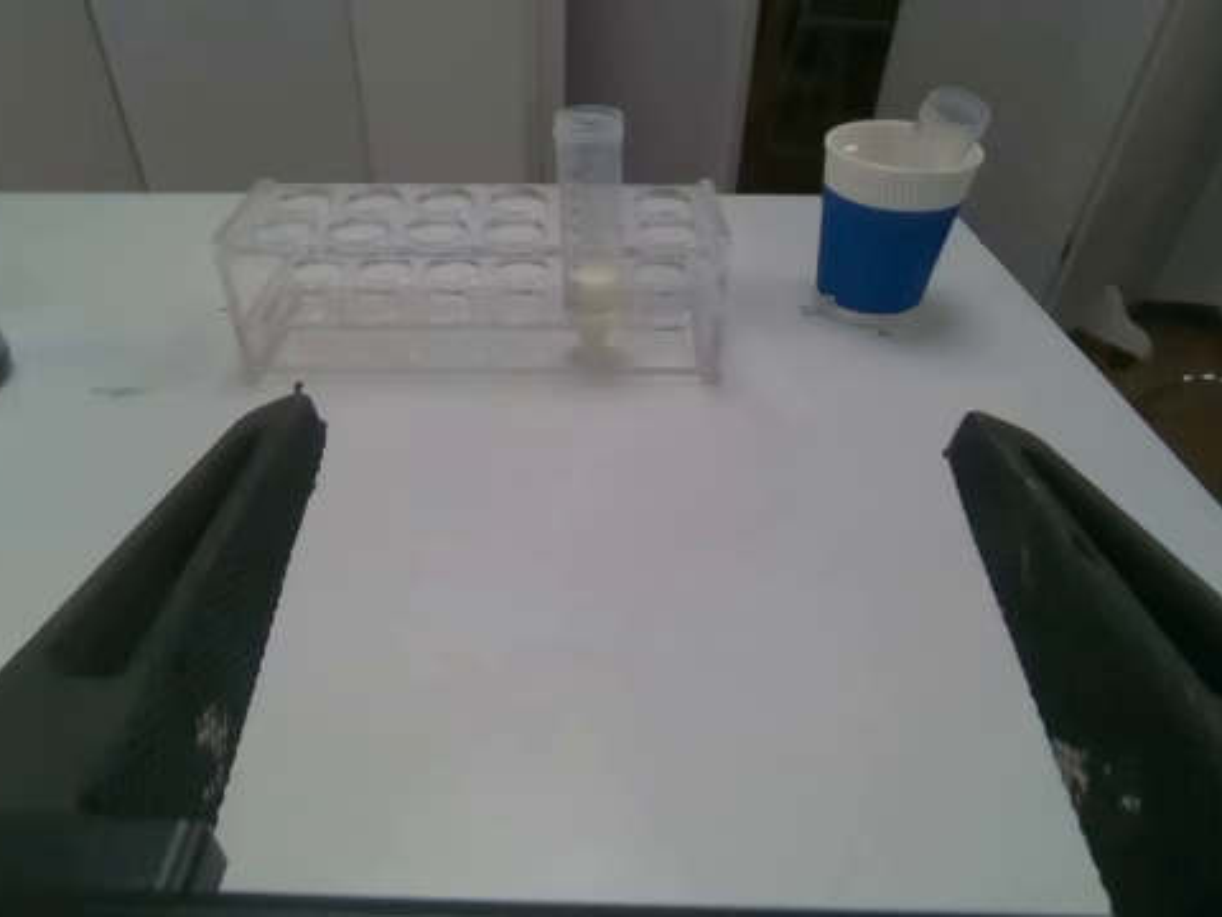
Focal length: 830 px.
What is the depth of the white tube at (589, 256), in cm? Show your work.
True size ≈ 12.0 cm
Endpoints: (589, 105), (589, 362)
Size in pixels = 362 - 105 = 257 px
Distance = focal length * true size / size in pixels = 830 * 12.0 / 257 = 38.8 cm
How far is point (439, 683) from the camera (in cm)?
27.7
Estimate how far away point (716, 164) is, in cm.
122.0
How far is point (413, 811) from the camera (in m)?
0.243
